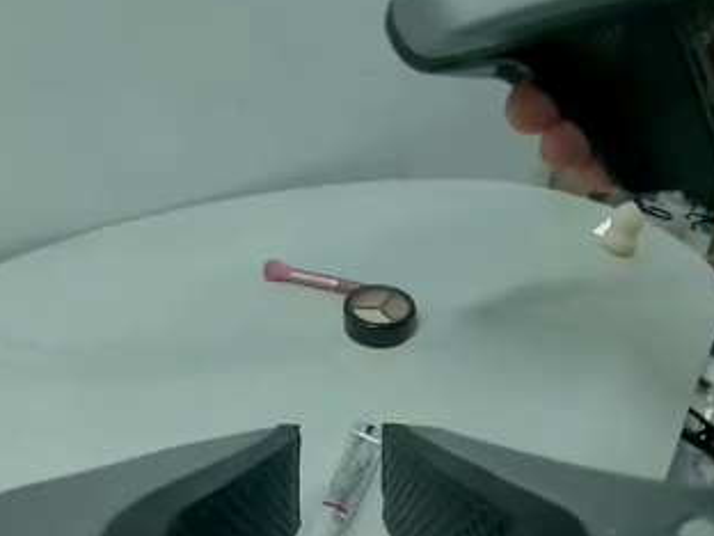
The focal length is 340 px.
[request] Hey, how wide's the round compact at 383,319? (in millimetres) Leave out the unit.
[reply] 45
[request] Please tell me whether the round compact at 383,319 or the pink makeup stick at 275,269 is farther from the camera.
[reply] pink makeup stick
